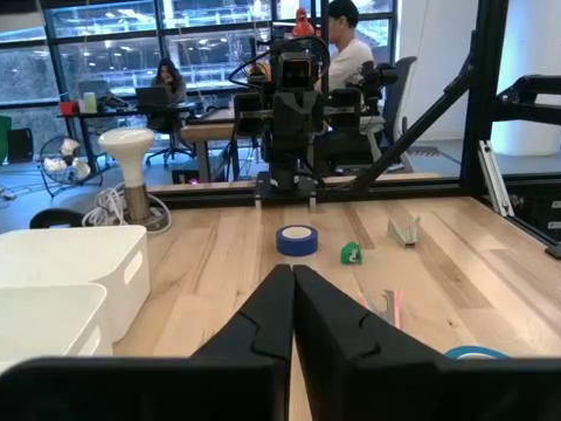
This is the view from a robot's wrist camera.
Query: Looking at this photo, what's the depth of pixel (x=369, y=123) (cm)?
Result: I'd say 204.9 centimetres.
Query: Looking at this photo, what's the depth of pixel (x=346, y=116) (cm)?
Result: I'd say 58.6 centimetres.
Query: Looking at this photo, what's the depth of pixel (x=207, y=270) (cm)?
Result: I'd say 51.5 centimetres.
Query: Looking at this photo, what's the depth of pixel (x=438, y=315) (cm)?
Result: I'd say 40.3 centimetres.
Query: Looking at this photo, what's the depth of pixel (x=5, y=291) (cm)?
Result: I'd say 32.6 centimetres.
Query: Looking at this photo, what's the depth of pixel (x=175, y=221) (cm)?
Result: I'd say 69.9 centimetres.
